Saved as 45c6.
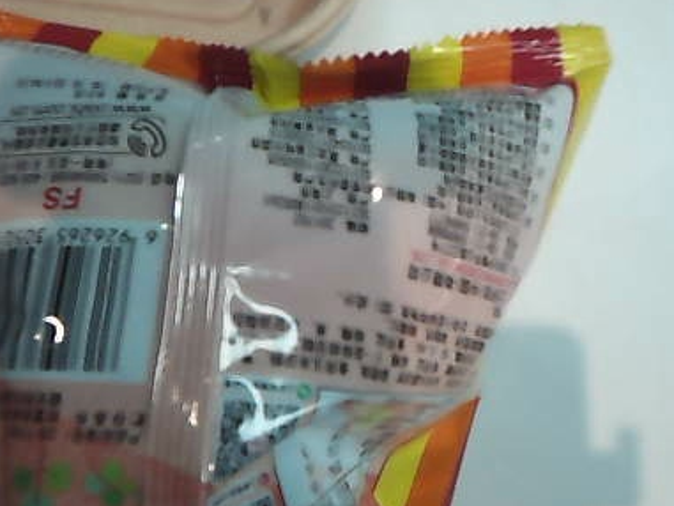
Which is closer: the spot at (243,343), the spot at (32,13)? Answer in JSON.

{"estimate": "spot at (243,343)"}

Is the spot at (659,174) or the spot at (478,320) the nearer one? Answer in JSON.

{"estimate": "spot at (478,320)"}

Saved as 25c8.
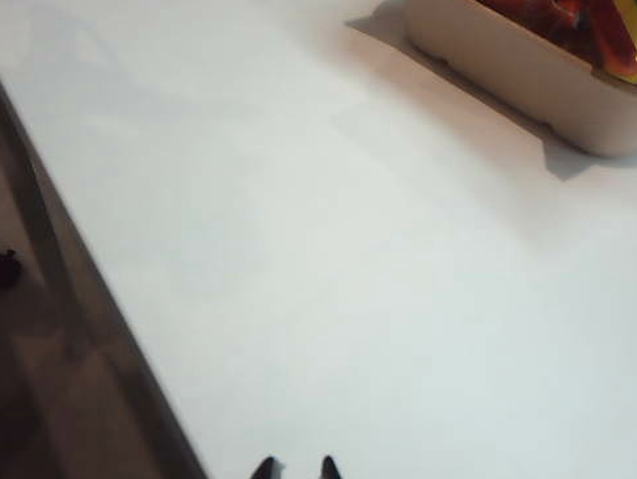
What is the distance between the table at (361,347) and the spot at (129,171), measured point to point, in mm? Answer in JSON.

{"estimate_mm": 123}

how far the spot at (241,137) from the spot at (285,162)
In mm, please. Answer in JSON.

{"estimate_mm": 25}

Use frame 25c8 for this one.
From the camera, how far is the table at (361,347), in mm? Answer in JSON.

{"estimate_mm": 208}

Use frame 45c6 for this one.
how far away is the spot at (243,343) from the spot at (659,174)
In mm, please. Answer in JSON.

{"estimate_mm": 141}

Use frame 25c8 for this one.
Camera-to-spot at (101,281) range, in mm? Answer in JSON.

{"estimate_mm": 219}

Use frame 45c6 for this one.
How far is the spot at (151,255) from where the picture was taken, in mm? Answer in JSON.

{"estimate_mm": 125}

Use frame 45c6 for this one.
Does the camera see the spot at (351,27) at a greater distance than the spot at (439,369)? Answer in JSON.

{"estimate": true}

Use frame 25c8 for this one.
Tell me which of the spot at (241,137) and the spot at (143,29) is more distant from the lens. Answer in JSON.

{"estimate": "spot at (143,29)"}

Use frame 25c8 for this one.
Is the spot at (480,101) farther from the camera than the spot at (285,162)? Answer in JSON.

{"estimate": true}

